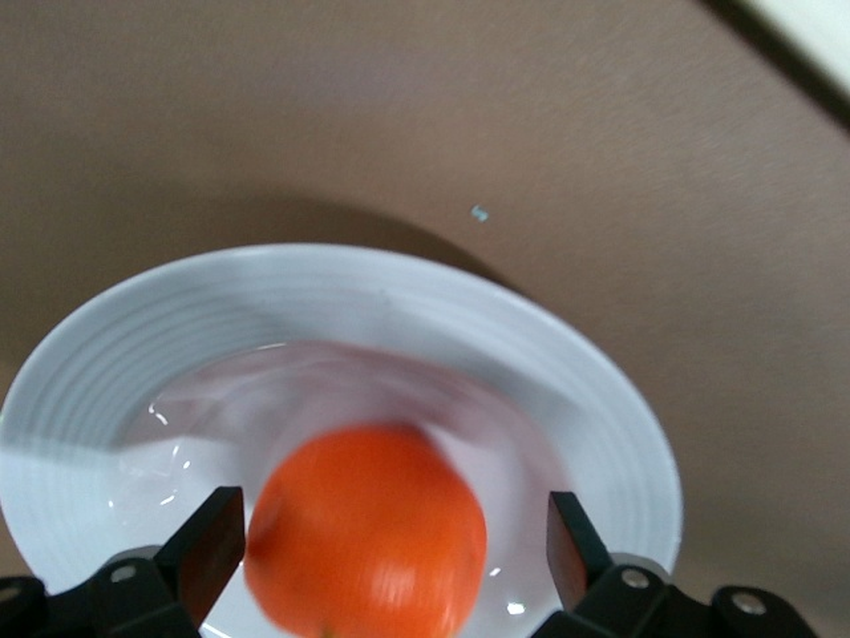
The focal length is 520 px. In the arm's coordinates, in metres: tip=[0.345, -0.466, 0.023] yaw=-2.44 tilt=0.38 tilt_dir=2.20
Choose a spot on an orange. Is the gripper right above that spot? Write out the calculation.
Orange: pixel (365, 533)
Going straight down, the gripper lands at: (396, 519)
Error right in the image ≈ -0.006 m
Error up in the image ≈ 0.018 m (measured parallel to the ground, though from here the point appears below the landing spot)
Image right, in the arm's axes = (cos(yaw), sin(yaw)) = (cos(-2.44), sin(-2.44)) = (-0.764, -0.645)
Image up, in the arm's axes = (-sin(yaw), cos(yaw)) = (0.645, -0.764)
Move = error right × image right + error up × image up = -0.006 × (-0.764, -0.645) + 0.018 × (0.645, -0.764) = (0.016, -0.010) m
New position = tip + move = (0.345, -0.466) + (0.016, -0.010) = (0.361, -0.476) m
Distance to move = √(0.016² + (-0.010)²) = 0.019 m
Lined up (within 0.02 m)? 0.019 < 0.02, so yes
